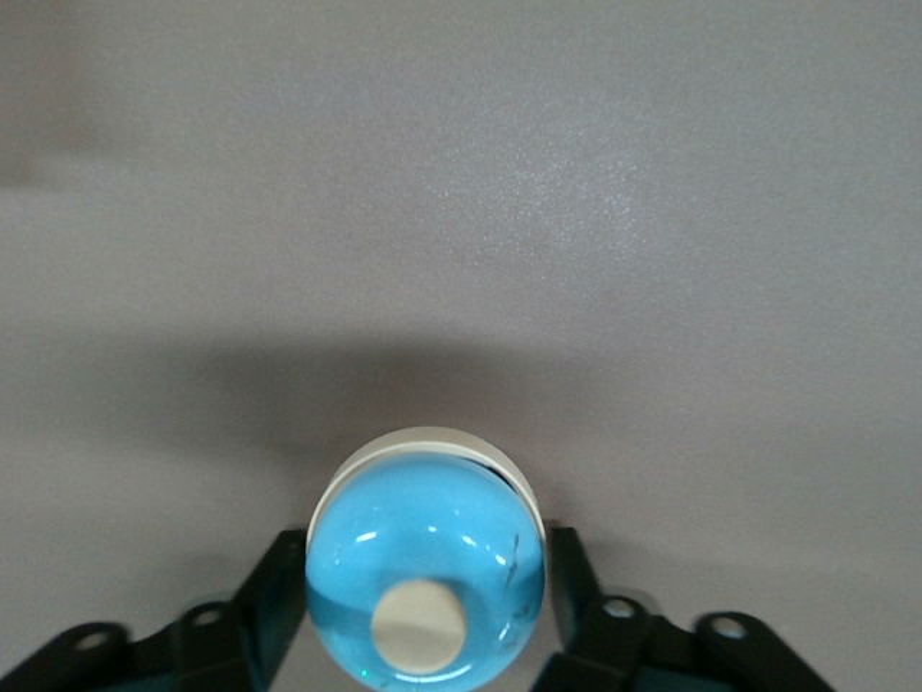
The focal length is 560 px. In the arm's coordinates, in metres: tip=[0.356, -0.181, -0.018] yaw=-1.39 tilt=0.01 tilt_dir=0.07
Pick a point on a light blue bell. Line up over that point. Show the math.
Light blue bell: at (428, 562)
Going straight down, the gripper lands at: (427, 551)
Gap right in the picture ≈ 0.003 m
Gap up in the picture ≈ 0.020 m
Picture right, in the arm's axes = (cos(yaw), sin(yaw)) = (cos(-1.39), sin(-1.39)) = (0.180, -0.984)
Picture up, in the arm's axes = (-sin(yaw), cos(yaw)) = (0.984, 0.180)
Move = gap right · picture right + gap up · picture up = 0.003 · (0.180, -0.984) + 0.020 · (0.984, 0.180) = (0.020, 0.001) m
Target = tip + move = (0.356, -0.181) + (0.020, 0.001) = (0.376, -0.180) m
Distance to move = √(0.020² + 0.001²) = 0.02002 m
Already lined up (within 0.02 m)? 0.02002 ≥ 0.02, so no
